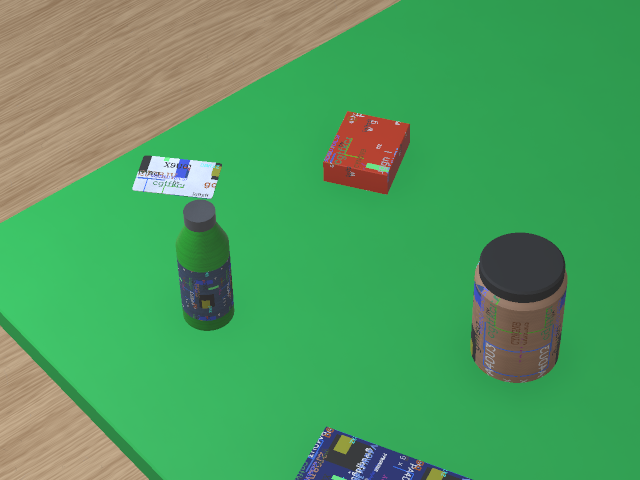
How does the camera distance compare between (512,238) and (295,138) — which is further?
(295,138)

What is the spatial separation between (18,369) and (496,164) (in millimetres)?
1076

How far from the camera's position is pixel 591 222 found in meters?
1.853

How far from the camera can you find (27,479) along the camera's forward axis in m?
2.591

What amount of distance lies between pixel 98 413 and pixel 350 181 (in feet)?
1.247

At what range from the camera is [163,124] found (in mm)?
3111

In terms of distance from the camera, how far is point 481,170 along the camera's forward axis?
6.263 ft

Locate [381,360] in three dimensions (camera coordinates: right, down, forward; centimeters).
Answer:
(5.9, 11.5, 173.0)

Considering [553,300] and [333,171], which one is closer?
[553,300]

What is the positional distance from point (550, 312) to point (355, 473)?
0.228m

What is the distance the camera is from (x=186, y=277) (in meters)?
1.713

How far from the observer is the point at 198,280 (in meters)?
1.708

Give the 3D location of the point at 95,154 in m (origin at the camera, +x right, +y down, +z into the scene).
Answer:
(-0.379, -0.144, 3.061)

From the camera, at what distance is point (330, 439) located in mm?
1652

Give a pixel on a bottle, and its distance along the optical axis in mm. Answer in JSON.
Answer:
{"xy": [204, 268], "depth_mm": 1696}

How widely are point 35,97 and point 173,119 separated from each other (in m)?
0.253

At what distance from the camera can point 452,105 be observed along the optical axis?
1981mm

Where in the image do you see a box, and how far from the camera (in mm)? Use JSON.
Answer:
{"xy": [366, 152], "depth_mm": 1889}

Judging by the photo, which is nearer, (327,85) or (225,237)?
(225,237)
